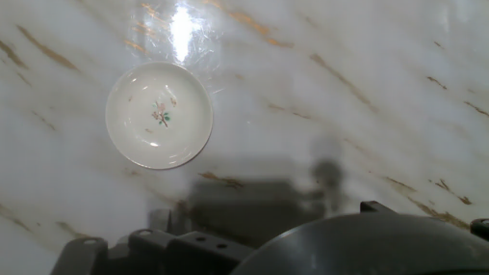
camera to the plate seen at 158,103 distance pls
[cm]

42.7 cm.

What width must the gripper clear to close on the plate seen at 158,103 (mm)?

104 mm.

